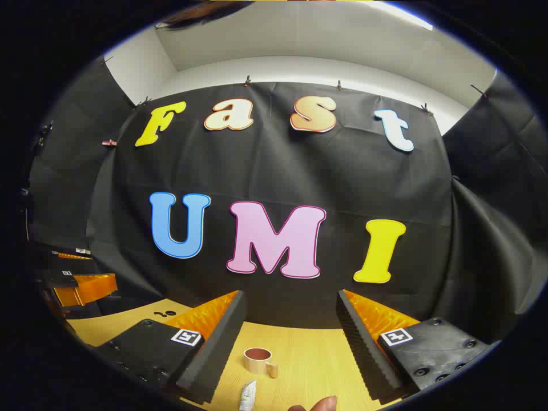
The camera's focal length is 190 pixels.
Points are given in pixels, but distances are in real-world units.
**The spot at (358,276) and the spot at (234,117): distance?**
90.9 centimetres

**How far from the camera would you say the spot at (234,117) is?**
72.3 centimetres

**Depth estimate for the spot at (358,276), please.**
59.5 centimetres

